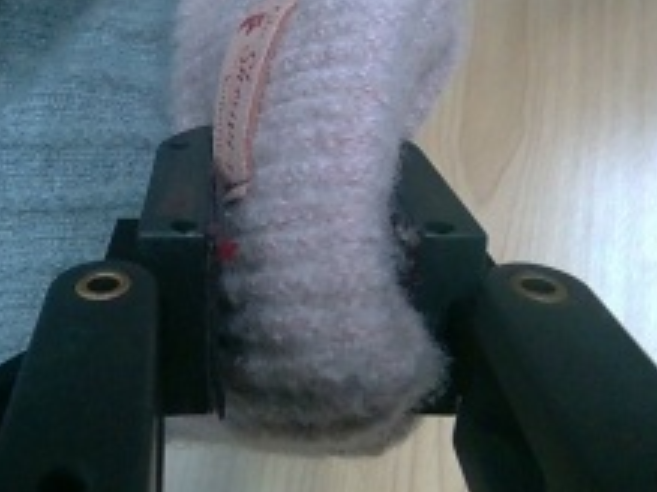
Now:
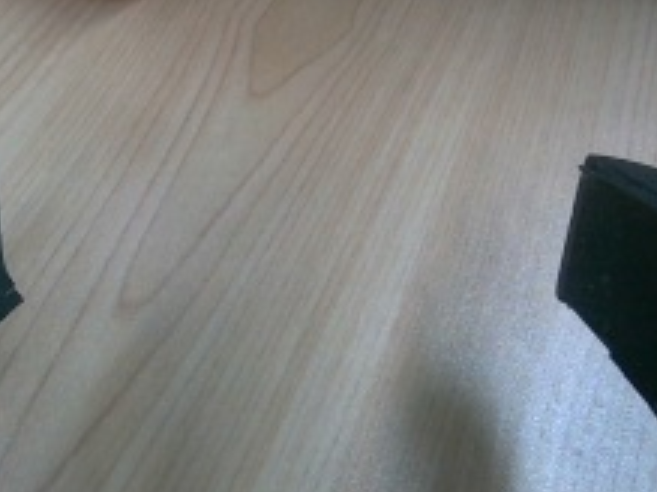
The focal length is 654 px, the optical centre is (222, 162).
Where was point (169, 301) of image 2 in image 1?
hidden
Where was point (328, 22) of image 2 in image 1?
[507, 128]
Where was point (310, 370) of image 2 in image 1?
hidden
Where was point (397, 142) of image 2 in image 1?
[585, 210]
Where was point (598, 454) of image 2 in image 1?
out of view
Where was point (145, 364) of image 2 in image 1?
hidden
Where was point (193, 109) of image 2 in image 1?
hidden
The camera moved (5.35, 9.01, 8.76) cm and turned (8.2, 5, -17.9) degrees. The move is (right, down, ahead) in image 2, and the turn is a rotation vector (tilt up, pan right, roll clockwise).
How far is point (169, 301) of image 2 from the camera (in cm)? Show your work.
Match in image 1: hidden, so can't triangulate
Depth ≈ 12.7 cm
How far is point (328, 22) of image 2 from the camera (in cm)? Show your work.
Match in image 1: (507, 128)
Lens distortion: small
Without the rotation = (507, 128) rotated by (-8.2, -5, 17.9) degrees = (428, 299)
Shift in y = 299 - 22 = 277 px
Pixels from centre = 299 - 162 = 137 px
Depth = (focal length · move down - pixels from centre · move ahead) / shift = (654 · 9.01 - 137 · 8.76) / 277 = (5892.54 - 1200.12) / 277 = 4692.42 / 277 = 16.9 cm
